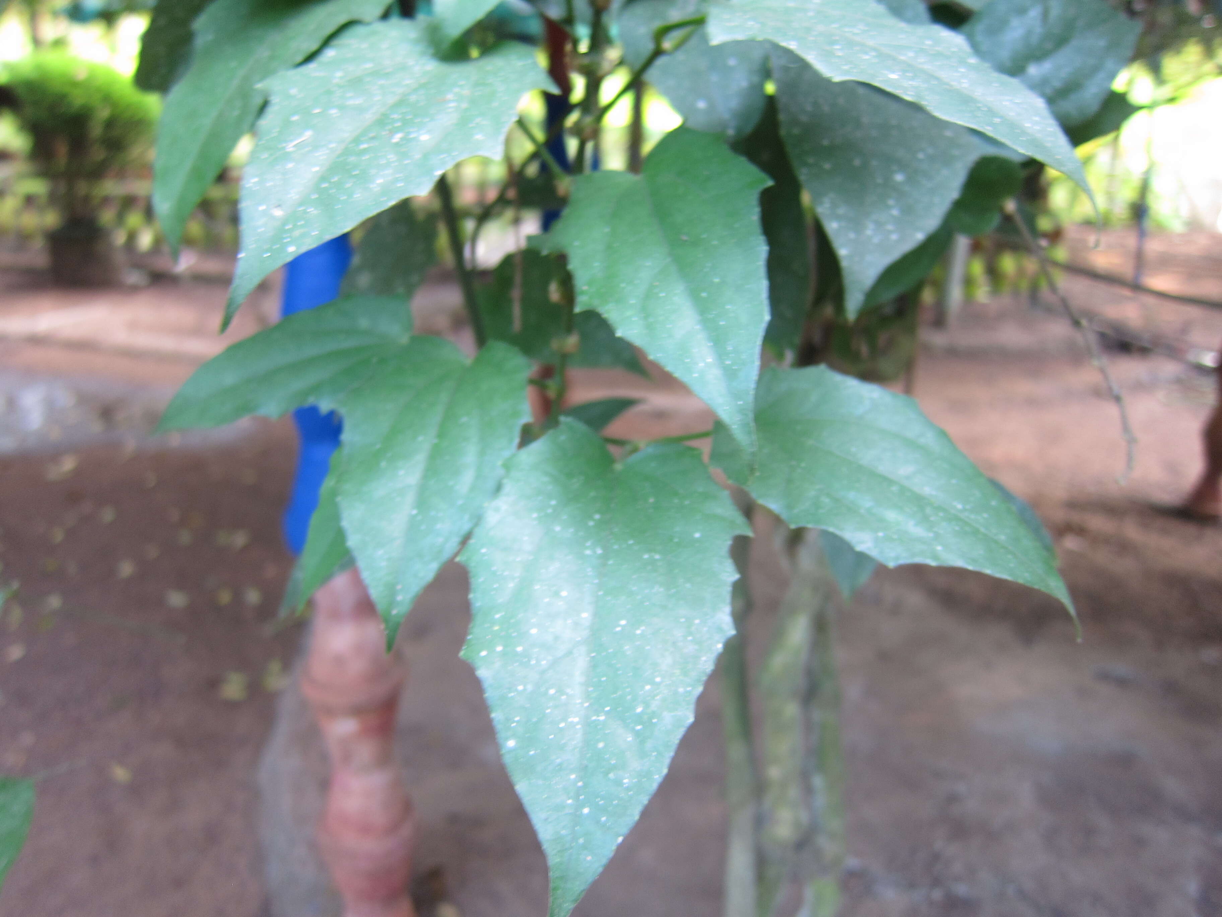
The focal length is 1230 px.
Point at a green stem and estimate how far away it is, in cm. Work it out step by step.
Pixel: (461, 259)
Opposite edges: (441, 175), (482, 346)
Size in pixels = sqrt((482 - 441)^2 + (346 - 175)^2) = 176 px
Real size ≈ 7.2 cm
Depth = focal length * real size / size in pixels = 1230 * 7.2 / 176 = 50.3 cm
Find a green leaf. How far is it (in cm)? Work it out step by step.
Pixel: (880, 479)
Opposite edges: (755, 416), (1071, 602)
Size in pixels = sqrt((1071 - 755)^2 + (602 - 416)^2) = 367 px
Real size ≈ 12.1 cm
Depth = focal length * real size / size in pixels = 1230 * 12.1 / 367 = 40.6 cm
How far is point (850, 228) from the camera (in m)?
0.429
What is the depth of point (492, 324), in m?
0.518
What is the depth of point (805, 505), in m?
0.399
